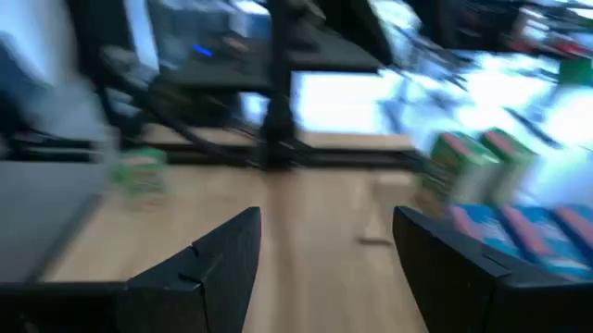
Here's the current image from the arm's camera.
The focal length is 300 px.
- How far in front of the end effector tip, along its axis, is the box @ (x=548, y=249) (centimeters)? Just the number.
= 11
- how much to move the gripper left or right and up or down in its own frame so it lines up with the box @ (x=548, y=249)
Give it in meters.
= 0.19 to the right, 0.09 down
